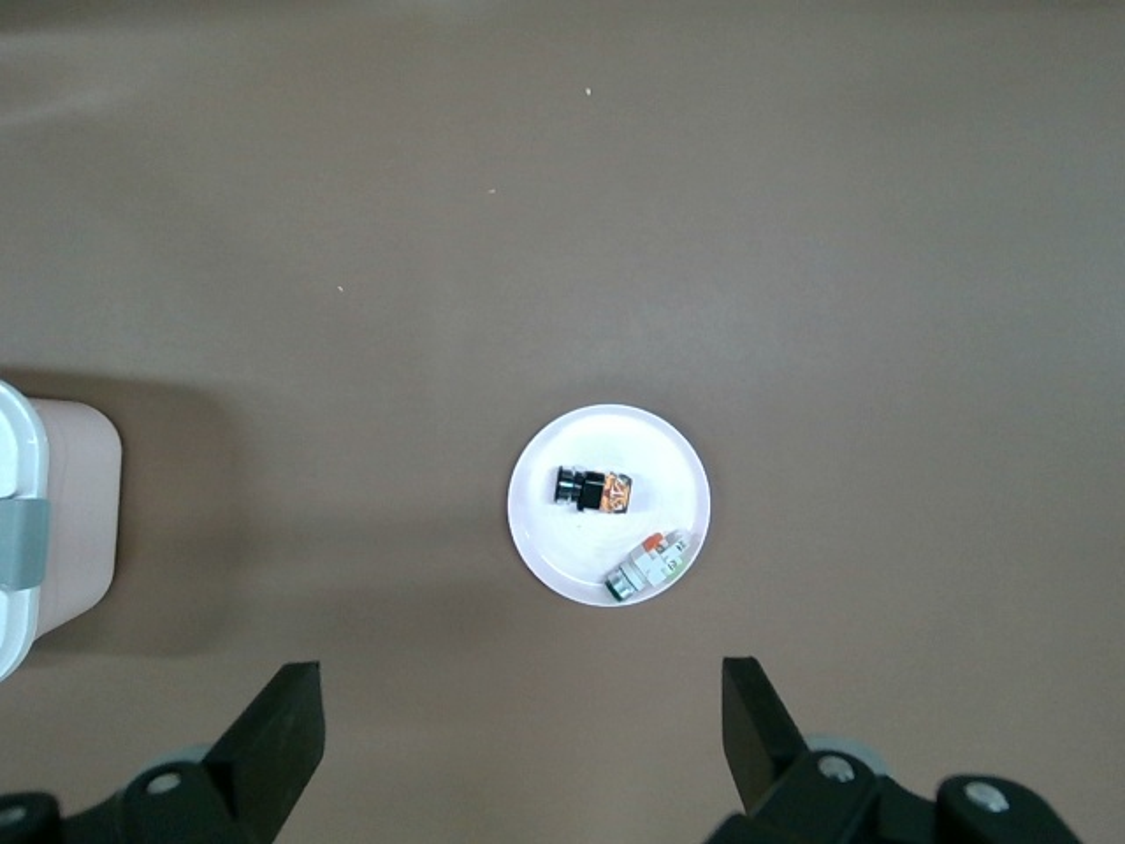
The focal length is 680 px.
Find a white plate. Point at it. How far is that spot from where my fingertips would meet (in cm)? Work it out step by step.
Where the fingertips would meet: at (521, 672), depth ≈ 16.4 cm
White plate: at (568, 545), depth ≈ 63.3 cm
Ahead = object depth - fingertip depth = 63.3 - 16.4 = 46.9 cm
Right of the fingertips ≈ 1.3 cm
Down from the fingertips ≈ 5.3 cm
Straight-line distance = √(ahead² + right² + down²) = √(46.9² + 1.3² + 5.3²) = 47.2 cm
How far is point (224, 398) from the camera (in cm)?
63.2
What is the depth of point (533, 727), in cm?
63.8
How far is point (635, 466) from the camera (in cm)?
63.1
